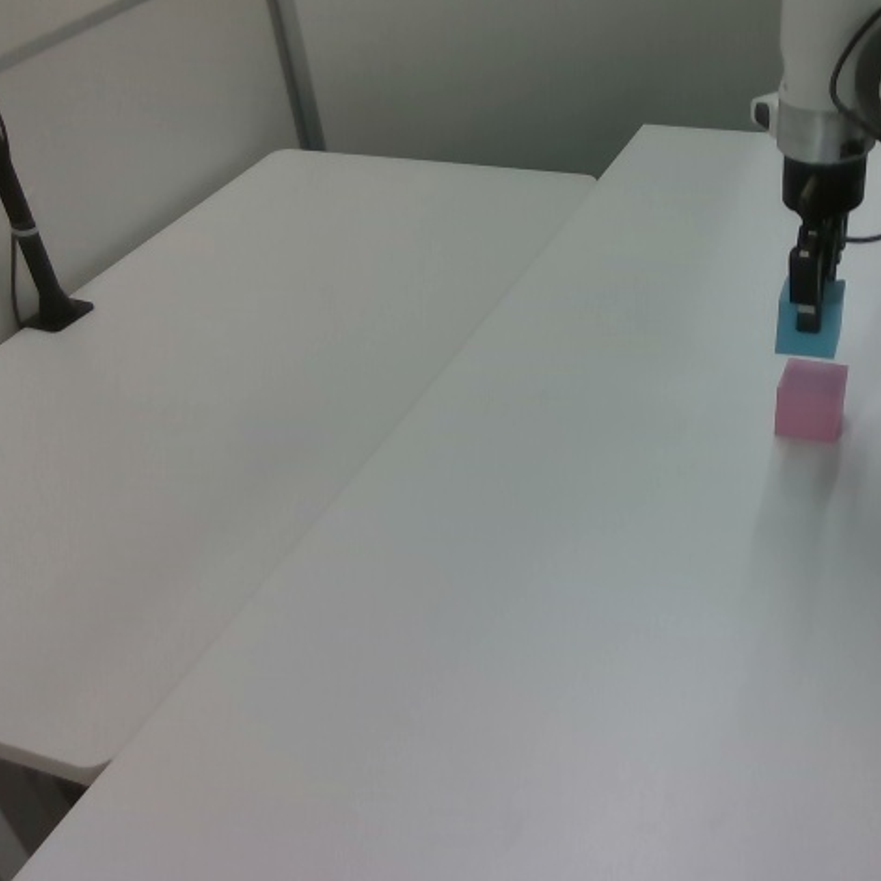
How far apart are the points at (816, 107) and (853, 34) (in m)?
0.067
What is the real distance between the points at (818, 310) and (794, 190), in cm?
12.4
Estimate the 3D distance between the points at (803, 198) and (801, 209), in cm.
1.1
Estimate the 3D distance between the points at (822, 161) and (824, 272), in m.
0.117
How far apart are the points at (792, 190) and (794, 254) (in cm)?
5.8
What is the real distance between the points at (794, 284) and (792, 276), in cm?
0.9
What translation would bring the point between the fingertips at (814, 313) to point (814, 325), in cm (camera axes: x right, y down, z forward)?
-0.7, 1.4, -3.2
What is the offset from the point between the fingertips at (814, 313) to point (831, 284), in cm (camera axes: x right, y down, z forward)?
1.8, -3.1, 0.6
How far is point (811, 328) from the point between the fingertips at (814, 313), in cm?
4.1
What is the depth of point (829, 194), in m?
1.023
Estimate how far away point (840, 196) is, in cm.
102.5
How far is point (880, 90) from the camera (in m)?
0.863
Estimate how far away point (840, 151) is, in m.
0.992
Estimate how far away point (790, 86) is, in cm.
98.3
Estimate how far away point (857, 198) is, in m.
1.037
